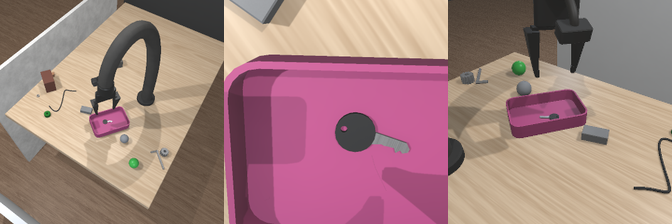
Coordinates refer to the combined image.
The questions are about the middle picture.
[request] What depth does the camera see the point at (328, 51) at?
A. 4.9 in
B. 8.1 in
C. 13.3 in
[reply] B.
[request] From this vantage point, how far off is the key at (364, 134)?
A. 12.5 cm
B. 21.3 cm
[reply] B.
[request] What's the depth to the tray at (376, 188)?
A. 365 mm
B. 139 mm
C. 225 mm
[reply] C.
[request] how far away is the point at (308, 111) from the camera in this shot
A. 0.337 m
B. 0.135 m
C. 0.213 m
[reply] C.
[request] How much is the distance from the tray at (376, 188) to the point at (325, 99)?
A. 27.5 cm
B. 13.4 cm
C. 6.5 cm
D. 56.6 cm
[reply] C.
